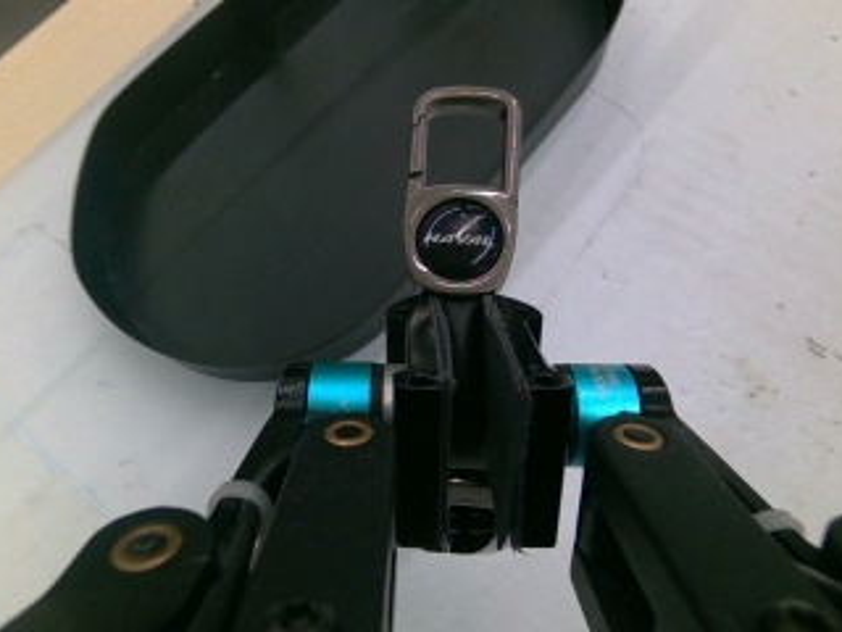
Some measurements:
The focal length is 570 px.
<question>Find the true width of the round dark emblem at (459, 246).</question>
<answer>1.3cm</answer>
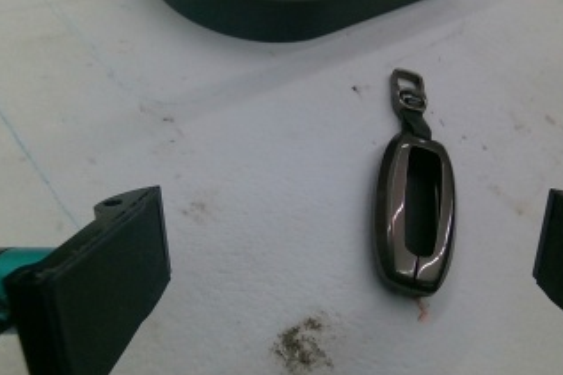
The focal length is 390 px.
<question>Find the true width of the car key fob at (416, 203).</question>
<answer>3.9cm</answer>
